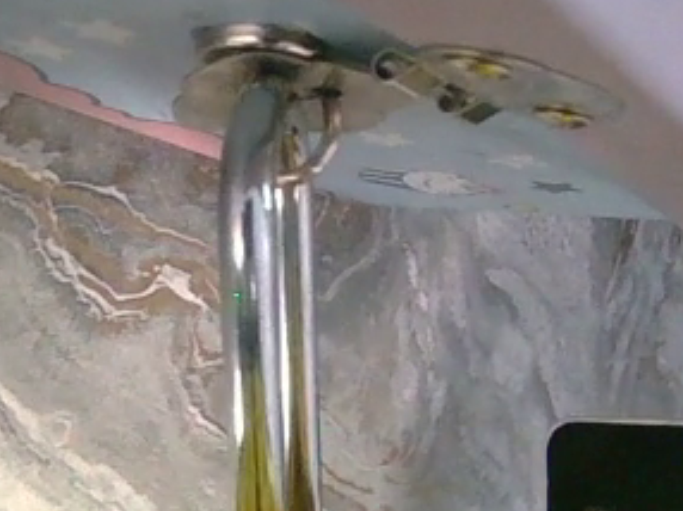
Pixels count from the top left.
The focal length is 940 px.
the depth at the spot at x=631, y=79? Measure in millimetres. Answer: 77 mm
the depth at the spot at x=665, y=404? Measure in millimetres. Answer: 348 mm
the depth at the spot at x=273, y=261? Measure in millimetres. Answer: 71 mm
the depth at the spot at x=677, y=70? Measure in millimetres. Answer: 81 mm
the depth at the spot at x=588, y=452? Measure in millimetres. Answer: 177 mm
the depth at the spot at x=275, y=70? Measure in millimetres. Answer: 77 mm
